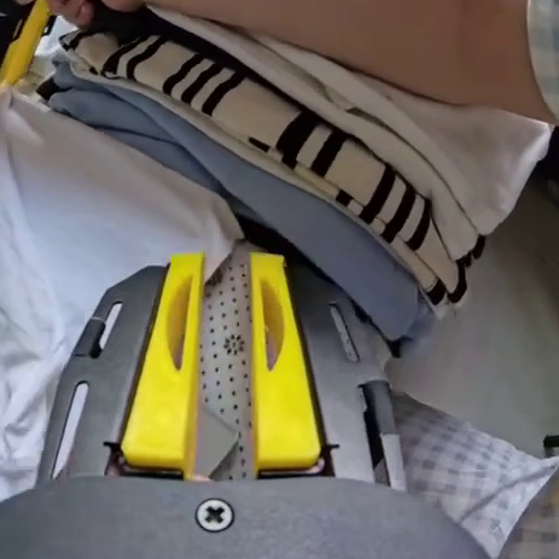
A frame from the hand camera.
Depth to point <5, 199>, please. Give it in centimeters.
25.4 centimeters
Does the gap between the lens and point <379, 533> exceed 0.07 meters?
no
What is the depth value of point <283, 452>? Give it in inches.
2.6 inches
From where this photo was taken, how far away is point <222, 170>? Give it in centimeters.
25.7 centimeters
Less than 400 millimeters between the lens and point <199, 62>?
yes
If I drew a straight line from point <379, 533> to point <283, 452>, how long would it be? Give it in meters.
0.025 meters
